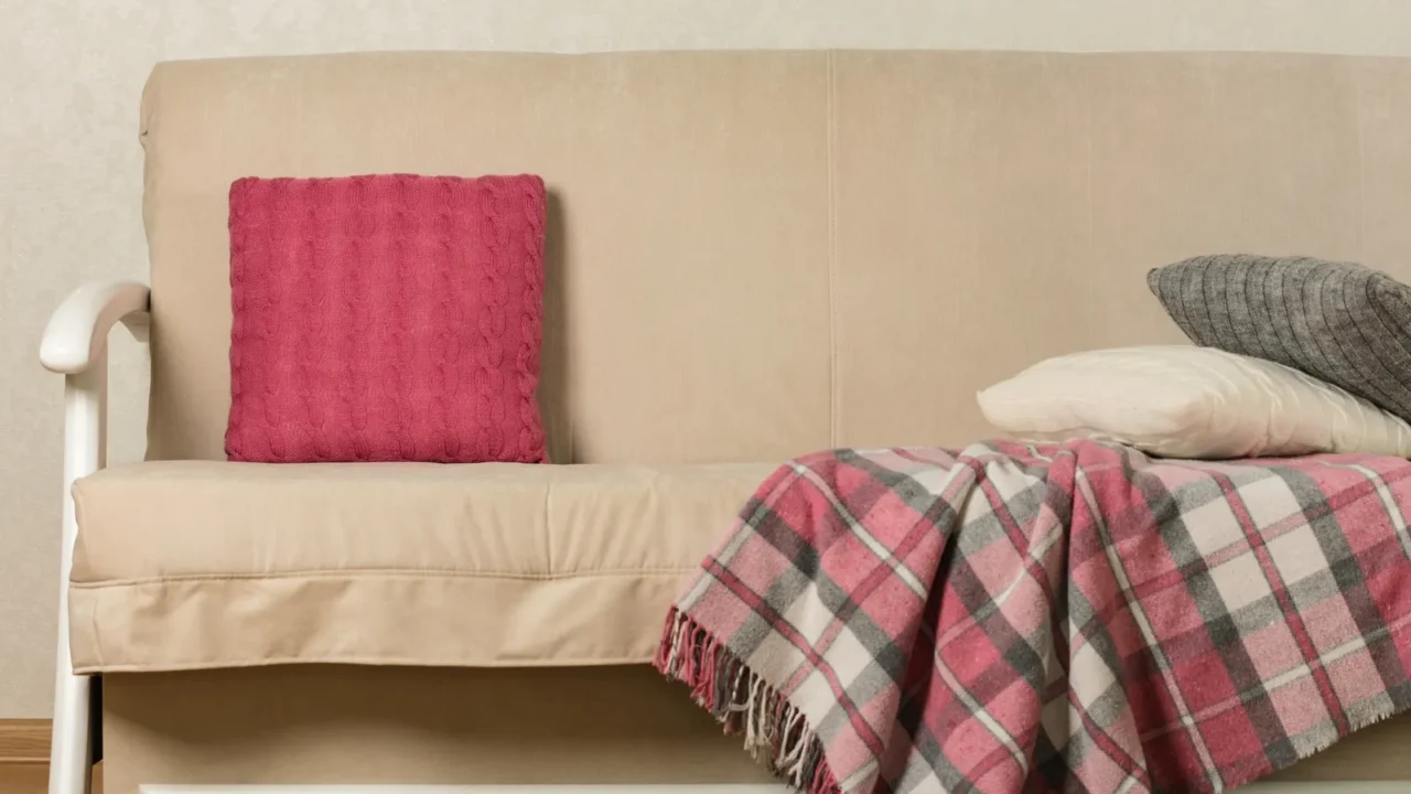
**Question:** Say how far the pink knitted cushion at (387, 318) is from pixel (776, 283). Tell me briefly.
**Answer:** It's about 0.60 m.

**Question:** How far into the scene is the pink knitted cushion at (387, 318), counting from the camera? Tell me briefly.
**Answer:** Roughly 2.80 m.

**Question:** Depth of pixel (776, 283) minus depth of the sofa seat cushion at (386, 562)? Tell me briefly.
**Answer:** 0.73 m, approximately.

**Question:** checking depth order, pixel (956, 599) or pixel (957, 331) nearer the camera? Tell me briefly.
**Answer:** Pixel (956, 599) is closer.

